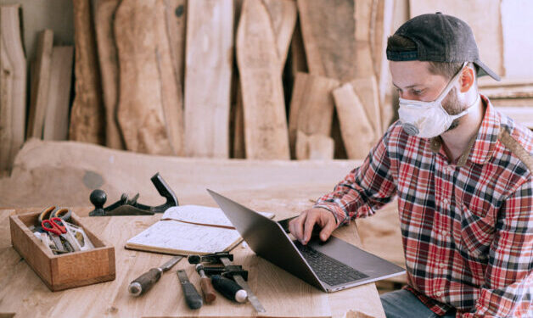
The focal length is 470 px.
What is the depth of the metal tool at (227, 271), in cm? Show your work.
Opposite edges: (187, 257), (265, 310)
Actual size parallel to the image plane: about 26.6 cm
Apparent size = sqrt((265 - 187)^2 + (310 - 257)^2) = 94 px
Distance from the camera = focal length * actual size / apparent size = 470 * 26.6 / 94 = 133.0 cm
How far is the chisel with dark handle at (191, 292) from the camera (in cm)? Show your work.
Opposite edges: (181, 269), (197, 309)
Actual size parallel to the image plane: about 10.7 cm
Apparent size = sqrt((197 - 181)^2 + (309 - 269)^2) = 43 px
Distance from the camera = focal length * actual size / apparent size = 470 * 10.7 / 43 = 117.0 cm
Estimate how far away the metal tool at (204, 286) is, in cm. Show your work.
Opposite edges: (199, 263), (211, 304)
Actual size parallel to the image plane: about 10.7 cm
Apparent size = sqrt((211 - 199)^2 + (304 - 263)^2) = 43 px
Distance from the camera = focal length * actual size / apparent size = 470 * 10.7 / 43 = 117.0 cm
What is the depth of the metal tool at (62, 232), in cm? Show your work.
Opposite edges: (41, 221), (81, 250)
Actual size parallel to the image plane: about 14.5 cm
Apparent size = sqrt((81 - 41)^2 + (250 - 221)^2) = 49 px
Distance from the camera = focal length * actual size / apparent size = 470 * 14.5 / 49 = 139.1 cm
